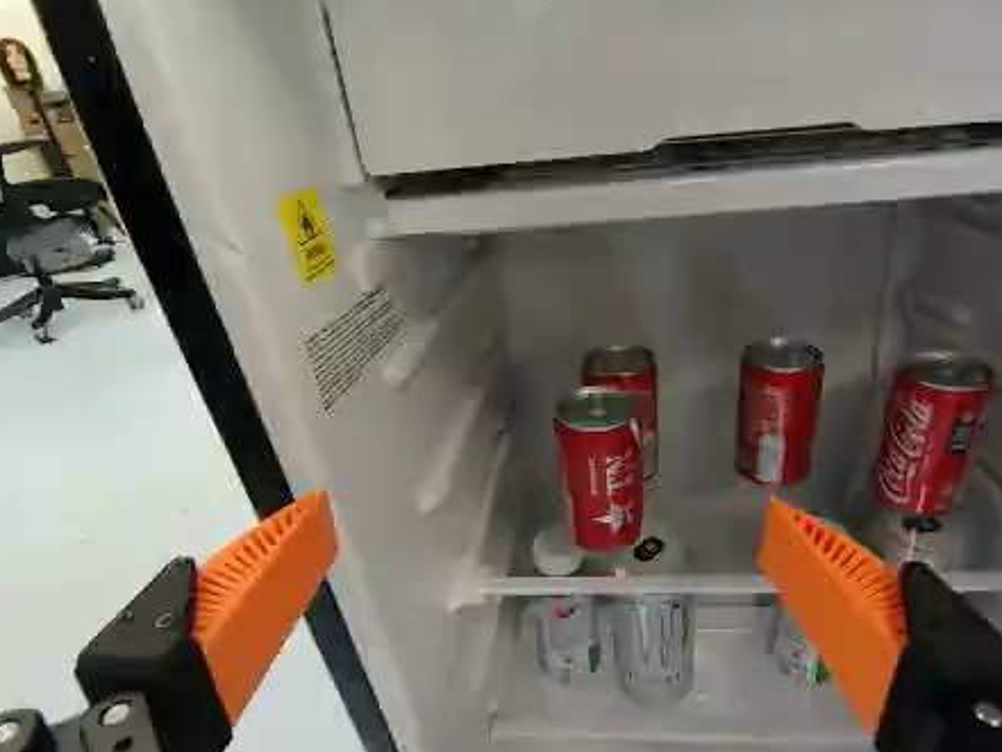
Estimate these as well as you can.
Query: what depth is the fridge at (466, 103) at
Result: That's 0.217 m.
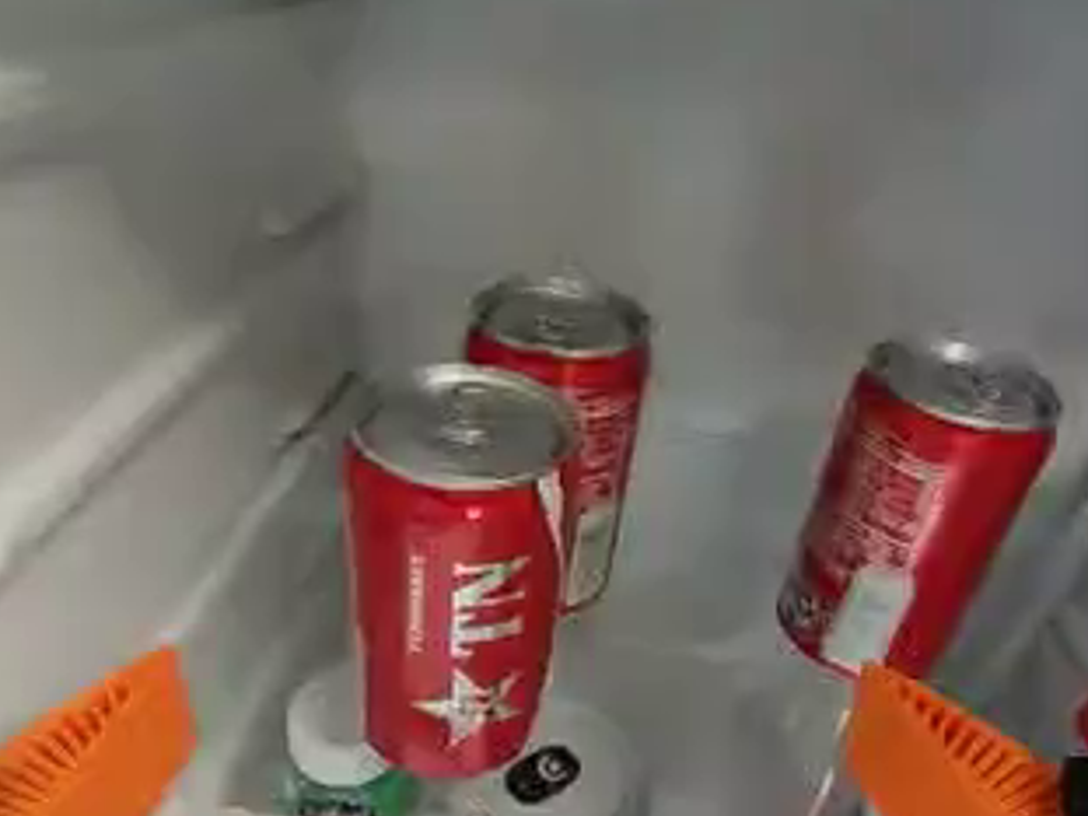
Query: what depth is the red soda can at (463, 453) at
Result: That's 0.192 m.
